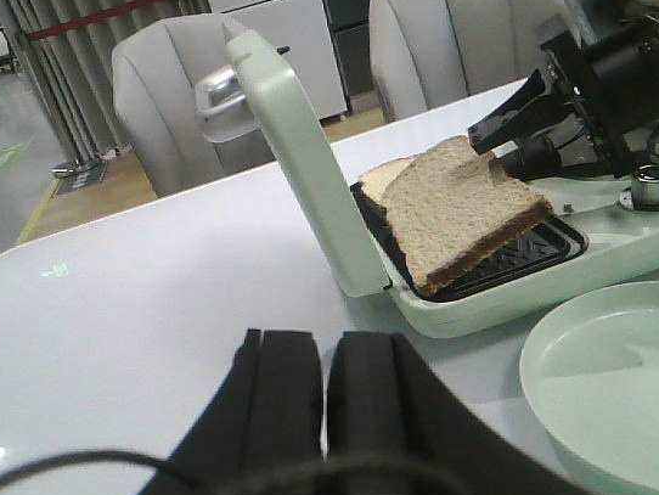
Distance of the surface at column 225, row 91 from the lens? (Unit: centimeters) 47 centimeters or so.
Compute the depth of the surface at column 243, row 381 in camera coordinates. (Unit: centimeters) About 10 centimeters from the camera.
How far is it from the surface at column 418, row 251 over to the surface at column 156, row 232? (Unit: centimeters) The distance is about 47 centimeters.
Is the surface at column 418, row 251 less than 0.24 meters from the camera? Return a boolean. false
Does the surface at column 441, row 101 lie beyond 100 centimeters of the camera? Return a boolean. true
